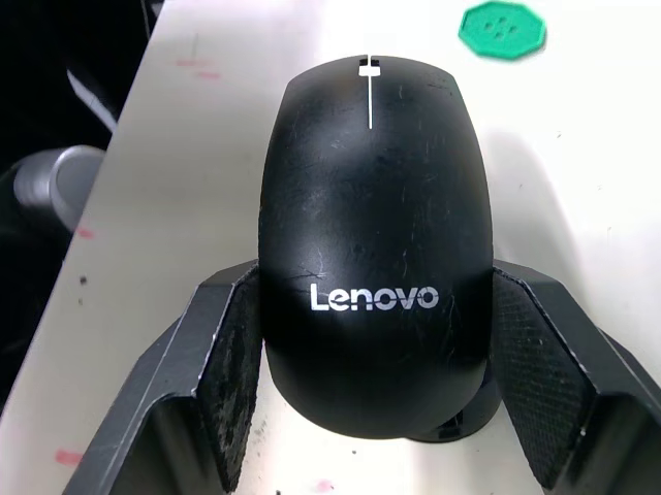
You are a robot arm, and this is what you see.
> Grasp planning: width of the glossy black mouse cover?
Roughly 5.3 centimeters.
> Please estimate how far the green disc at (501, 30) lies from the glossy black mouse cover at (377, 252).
roughly 21.6 centimeters
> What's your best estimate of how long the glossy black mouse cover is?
I make the glossy black mouse cover about 9.3 centimeters.
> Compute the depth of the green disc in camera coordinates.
About 23.2 centimeters from the camera.
